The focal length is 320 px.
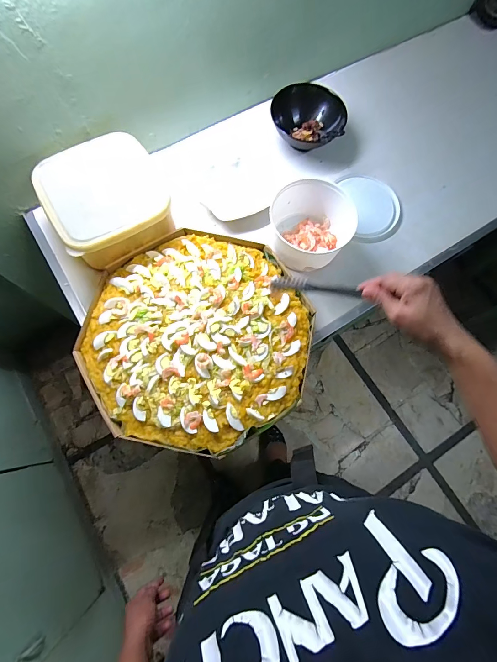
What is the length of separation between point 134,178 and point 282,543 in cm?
63.6

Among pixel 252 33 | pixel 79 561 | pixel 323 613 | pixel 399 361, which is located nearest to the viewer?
pixel 323 613

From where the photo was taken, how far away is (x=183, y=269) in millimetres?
611

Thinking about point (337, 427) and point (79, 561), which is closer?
point (79, 561)

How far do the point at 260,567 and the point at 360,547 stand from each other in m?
0.076

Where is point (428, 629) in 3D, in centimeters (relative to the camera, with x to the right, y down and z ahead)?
(9.8, 16.2, 17.3)

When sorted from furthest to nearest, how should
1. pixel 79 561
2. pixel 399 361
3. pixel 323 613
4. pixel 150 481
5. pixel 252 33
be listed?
pixel 399 361
pixel 150 481
pixel 79 561
pixel 252 33
pixel 323 613

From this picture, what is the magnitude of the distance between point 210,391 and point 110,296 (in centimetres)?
26.1

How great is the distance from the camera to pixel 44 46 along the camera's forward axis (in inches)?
18.85

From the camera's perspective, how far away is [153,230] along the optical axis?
62.2 centimetres

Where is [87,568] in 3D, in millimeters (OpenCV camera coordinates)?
(-481, 708, 950)

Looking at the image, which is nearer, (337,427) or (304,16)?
(304,16)

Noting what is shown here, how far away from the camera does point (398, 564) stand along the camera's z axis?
20.4 cm

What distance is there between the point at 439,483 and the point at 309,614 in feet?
4.173

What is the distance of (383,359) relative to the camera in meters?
1.332

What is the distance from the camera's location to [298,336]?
23.13 inches

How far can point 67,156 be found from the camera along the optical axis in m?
0.580

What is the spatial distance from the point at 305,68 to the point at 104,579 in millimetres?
1548

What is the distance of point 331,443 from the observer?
4.073 ft

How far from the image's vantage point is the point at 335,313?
0.641 meters

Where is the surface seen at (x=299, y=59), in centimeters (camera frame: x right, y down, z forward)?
(11.7, -62.2, 73.1)

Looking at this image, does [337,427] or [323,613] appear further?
[337,427]

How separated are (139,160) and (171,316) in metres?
0.312
